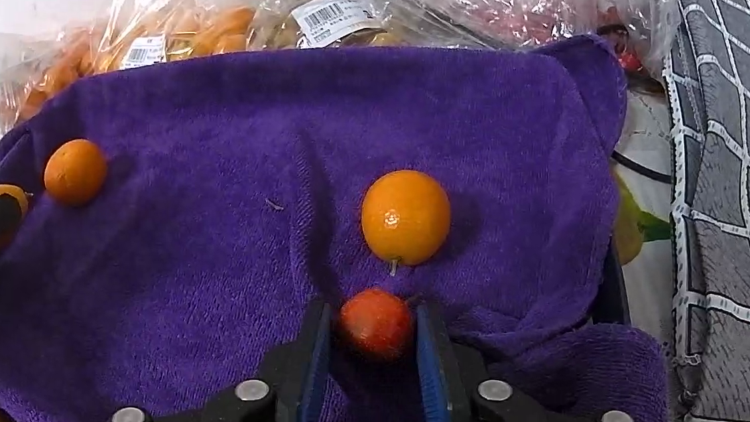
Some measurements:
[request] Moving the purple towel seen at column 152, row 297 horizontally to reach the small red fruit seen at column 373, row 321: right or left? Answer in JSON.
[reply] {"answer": "right"}
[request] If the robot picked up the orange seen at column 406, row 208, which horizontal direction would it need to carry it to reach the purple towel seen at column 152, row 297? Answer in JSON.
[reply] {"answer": "left"}
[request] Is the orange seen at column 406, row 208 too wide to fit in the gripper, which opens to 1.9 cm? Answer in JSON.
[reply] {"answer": true}
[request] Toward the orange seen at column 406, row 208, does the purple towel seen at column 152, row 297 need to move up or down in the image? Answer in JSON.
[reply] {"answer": "up"}
